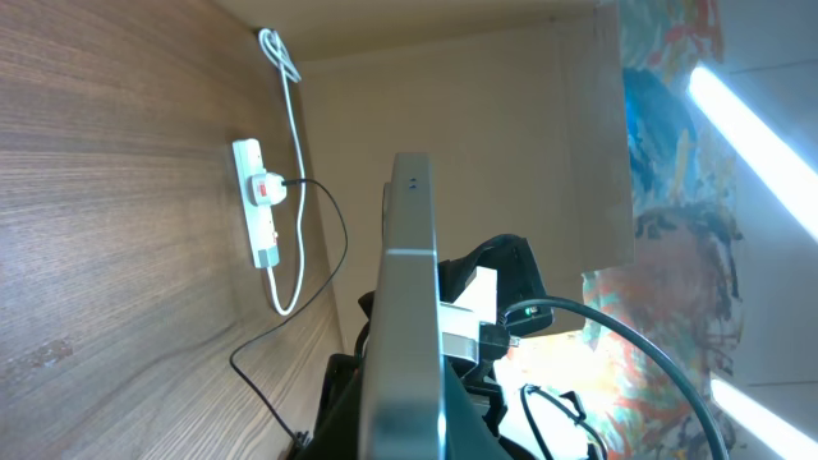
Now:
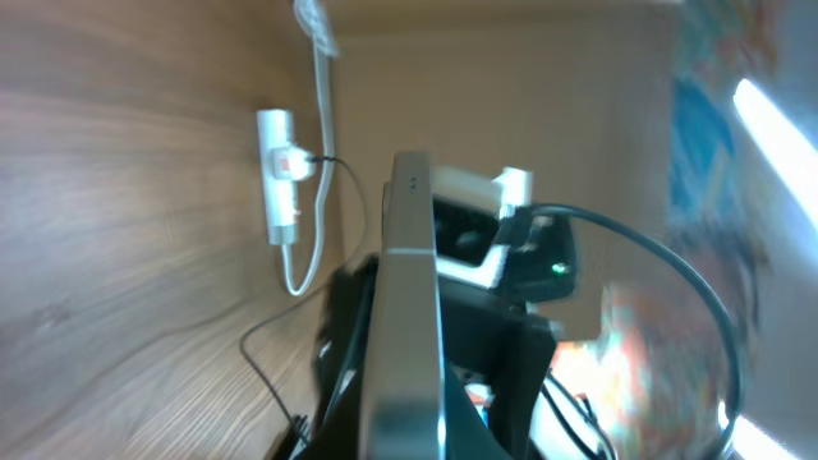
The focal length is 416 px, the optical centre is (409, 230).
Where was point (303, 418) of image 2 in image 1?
[305, 434]
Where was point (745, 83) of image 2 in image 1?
[699, 68]
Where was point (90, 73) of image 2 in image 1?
[70, 125]
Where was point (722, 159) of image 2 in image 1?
[686, 140]
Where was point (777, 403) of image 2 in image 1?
[766, 371]
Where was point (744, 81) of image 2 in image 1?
[698, 66]
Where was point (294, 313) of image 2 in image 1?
[285, 328]
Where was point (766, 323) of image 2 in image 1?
[746, 295]
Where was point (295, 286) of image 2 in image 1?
[284, 306]
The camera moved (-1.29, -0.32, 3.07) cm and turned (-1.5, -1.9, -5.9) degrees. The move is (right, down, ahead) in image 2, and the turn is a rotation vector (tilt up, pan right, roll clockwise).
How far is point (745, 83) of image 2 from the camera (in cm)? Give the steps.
Match in image 1: (699, 68)
Lens distortion: small
With the camera's turn undone = (699, 68) rotated by (1.5, 1.9, 5.9) degrees = (739, 84)
Parallax in x = 739 - 745 = -6 px, too small to triangulate
Estimated depth ≈ 229.7 cm
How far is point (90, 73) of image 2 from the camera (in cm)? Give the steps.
Match in image 1: (70, 125)
Lens distortion: small
With the camera's turn undone = (70, 125) rotated by (1.5, 1.9, 5.9) degrees = (103, 83)
Parallax in x = 103 - 90 = 13 px
Pixels from centre = 103 - 409 = -306 px
Depth = (focal length · move right - pixels from centre · move ahead) / parallax = (416 · (-1.29) - (-306) · 3.07) / 13 = (-536.64 - (-939.42)) / 13 = 402.78 / 13 = 31.0 cm
